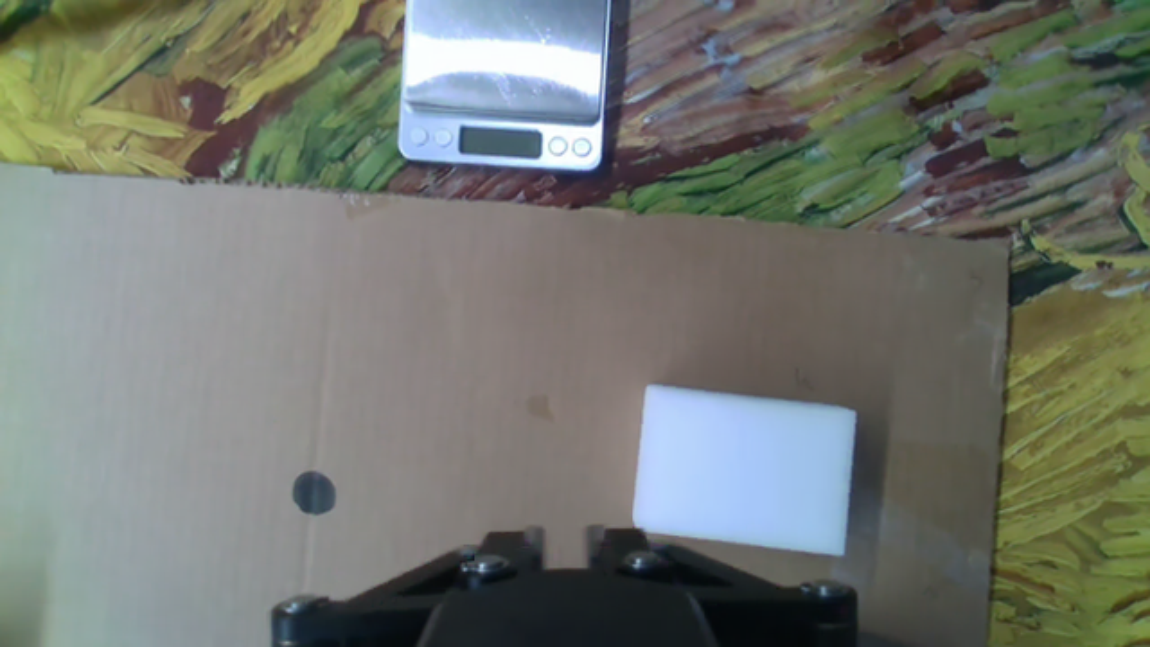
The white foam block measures 69 mm across.
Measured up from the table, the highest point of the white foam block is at 38 mm.
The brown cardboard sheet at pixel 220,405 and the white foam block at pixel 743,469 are 265 mm apart.
